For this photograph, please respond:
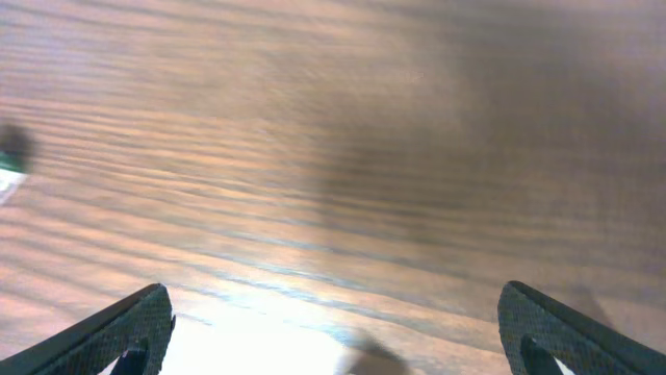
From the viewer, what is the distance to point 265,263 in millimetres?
185

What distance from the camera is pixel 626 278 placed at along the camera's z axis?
0.17 m

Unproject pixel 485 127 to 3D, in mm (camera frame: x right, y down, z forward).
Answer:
(87, -33, 189)

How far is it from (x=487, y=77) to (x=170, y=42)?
19.8cm

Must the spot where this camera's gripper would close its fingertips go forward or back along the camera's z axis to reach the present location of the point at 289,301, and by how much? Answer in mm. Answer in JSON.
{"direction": "forward", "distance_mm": 86}

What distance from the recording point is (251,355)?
17.7cm

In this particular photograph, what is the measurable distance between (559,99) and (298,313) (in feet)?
0.61

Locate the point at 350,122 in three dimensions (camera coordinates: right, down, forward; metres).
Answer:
(0.012, -0.037, 0.196)

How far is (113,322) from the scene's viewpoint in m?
0.07

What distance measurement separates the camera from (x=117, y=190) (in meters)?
0.20

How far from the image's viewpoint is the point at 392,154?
0.19 metres

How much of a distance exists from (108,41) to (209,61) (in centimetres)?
7.3

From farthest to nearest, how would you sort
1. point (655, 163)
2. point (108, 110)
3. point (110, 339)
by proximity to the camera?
point (108, 110) > point (655, 163) > point (110, 339)

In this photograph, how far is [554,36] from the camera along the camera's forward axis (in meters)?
0.20

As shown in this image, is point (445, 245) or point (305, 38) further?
point (305, 38)

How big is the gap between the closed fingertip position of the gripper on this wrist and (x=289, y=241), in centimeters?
9.4

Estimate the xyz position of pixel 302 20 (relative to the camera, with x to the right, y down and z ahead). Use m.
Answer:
(-0.017, -0.104, 0.211)

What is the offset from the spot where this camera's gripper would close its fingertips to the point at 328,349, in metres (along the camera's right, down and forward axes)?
(-0.001, 0.050, 0.080)

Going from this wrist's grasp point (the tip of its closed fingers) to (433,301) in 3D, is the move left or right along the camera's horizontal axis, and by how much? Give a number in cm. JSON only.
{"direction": "right", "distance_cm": 5.4}

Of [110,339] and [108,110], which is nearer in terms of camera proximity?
[110,339]

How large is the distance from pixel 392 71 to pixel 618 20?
0.13 metres

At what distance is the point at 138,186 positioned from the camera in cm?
20.0

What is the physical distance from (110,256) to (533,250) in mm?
233

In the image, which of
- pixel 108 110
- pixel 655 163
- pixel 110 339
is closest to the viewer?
pixel 110 339

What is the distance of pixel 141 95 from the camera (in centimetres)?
21.1
